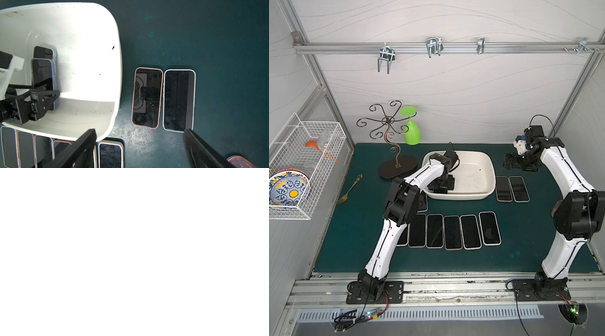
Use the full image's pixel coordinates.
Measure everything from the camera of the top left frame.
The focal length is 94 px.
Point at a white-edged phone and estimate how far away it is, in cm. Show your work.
Position in the image: (179, 100)
Endpoints: (163, 100), (194, 101)
Size in pixels = sqrt((194 - 163)^2 + (101 - 100)^2) = 31 px
Actual size ≈ 7.7 cm
Distance = focal length * actual size / size in pixels = 94 * 7.7 / 31 = 23.3 cm
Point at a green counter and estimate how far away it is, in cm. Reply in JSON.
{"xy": [218, 43], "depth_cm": 23.1}
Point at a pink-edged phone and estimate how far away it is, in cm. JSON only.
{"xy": [146, 97], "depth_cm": 25.8}
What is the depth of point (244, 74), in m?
0.225
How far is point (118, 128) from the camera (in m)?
0.283
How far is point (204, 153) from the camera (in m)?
0.062
